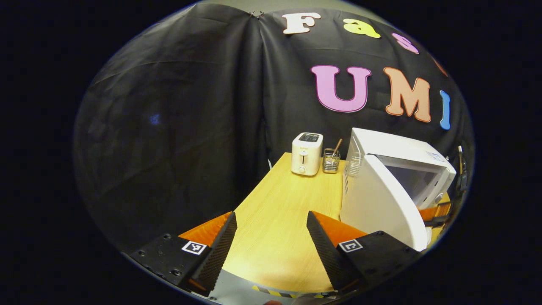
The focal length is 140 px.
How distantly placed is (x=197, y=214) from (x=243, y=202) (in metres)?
0.208

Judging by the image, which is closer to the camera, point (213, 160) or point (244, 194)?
point (213, 160)

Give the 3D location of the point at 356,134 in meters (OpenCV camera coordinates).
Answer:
(0.294, -0.082, 0.394)

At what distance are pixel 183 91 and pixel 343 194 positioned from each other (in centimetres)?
68.5

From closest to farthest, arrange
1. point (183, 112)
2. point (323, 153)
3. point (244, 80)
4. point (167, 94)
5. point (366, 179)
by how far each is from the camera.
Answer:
point (366, 179) < point (167, 94) < point (183, 112) < point (244, 80) < point (323, 153)

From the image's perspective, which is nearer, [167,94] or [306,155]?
[167,94]

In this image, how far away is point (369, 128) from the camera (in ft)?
1.873

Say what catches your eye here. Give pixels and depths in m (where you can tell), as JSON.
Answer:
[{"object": "small wire holder", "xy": [330, 160]}, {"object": "white toaster", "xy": [306, 153], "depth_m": 0.536}, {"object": "microwave", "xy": [398, 150]}]

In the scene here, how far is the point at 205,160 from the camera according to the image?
45.8 centimetres

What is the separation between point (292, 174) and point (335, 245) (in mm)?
540

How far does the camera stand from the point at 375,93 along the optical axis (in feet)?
1.498

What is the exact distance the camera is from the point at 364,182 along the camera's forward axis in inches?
9.36

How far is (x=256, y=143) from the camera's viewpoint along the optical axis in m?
0.798

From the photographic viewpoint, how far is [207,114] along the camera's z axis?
43.8 centimetres

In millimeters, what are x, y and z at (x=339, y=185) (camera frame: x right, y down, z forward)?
(290, 147, 507)

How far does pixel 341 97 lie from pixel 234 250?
844 millimetres

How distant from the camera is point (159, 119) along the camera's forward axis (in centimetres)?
28.2

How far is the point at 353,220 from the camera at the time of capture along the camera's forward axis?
0.244 metres
